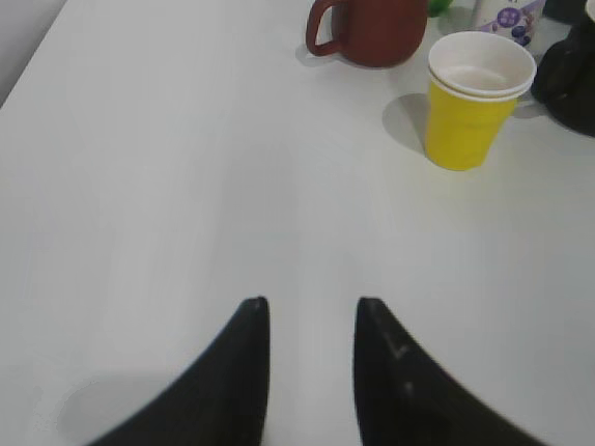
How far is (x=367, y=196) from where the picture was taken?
375 mm

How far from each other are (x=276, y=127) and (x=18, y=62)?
299mm

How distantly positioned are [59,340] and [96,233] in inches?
3.12

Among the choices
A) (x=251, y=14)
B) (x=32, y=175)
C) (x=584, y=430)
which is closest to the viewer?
(x=584, y=430)

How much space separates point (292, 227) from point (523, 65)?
193 mm

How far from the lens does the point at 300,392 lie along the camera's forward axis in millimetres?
287

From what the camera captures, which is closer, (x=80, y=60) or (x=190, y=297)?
(x=190, y=297)

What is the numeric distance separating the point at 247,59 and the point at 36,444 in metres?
0.357

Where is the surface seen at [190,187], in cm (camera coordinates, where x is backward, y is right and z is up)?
(-38.3, -8.1, 2.7)

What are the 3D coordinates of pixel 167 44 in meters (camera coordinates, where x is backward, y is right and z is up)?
(-0.506, -0.130, 0.179)

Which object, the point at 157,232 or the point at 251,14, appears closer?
the point at 157,232

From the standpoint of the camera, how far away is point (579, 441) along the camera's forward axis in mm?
269

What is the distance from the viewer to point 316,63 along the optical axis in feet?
1.578

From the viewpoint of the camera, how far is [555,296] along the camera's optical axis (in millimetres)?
322

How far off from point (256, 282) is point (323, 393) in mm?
82

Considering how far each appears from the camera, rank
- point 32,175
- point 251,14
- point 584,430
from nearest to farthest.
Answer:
point 584,430
point 32,175
point 251,14

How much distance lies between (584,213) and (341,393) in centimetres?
21.8

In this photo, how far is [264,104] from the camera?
44.4 cm

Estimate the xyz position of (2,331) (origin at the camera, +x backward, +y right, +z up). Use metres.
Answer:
(-0.313, -0.177, -0.065)

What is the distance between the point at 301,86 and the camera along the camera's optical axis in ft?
1.507

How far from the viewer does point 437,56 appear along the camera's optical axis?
1.166 ft

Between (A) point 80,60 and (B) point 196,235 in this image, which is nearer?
(B) point 196,235

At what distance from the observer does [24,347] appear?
1.004 ft
